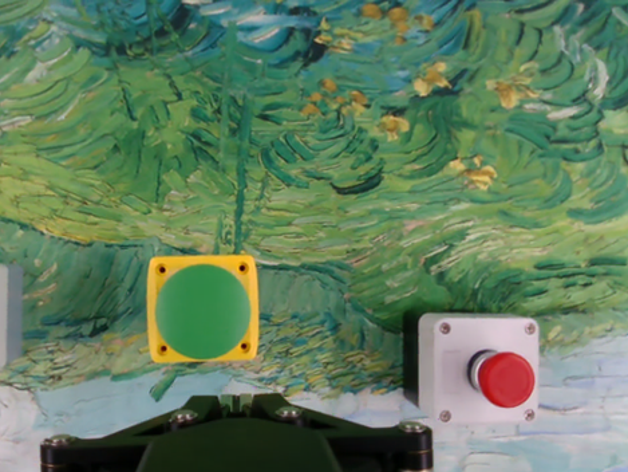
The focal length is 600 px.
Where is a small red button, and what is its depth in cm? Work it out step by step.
Position in the image: (505, 377)
Edges: (478, 380), (533, 380)
Apparent size = 533 - 478 = 55 px
True size: about 3.4 cm
Depth = focal length * true size / apparent size = 600 * 3.4 / 55 = 37.1 cm
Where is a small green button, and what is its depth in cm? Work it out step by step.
Position in the image: (204, 302)
Edges: (155, 311), (249, 311)
Apparent size = 249 - 155 = 94 px
True size: about 5.9 cm
Depth = focal length * true size / apparent size = 600 * 5.9 / 94 = 37.7 cm
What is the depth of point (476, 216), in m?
0.479
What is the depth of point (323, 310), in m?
0.473
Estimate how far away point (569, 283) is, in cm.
48.3
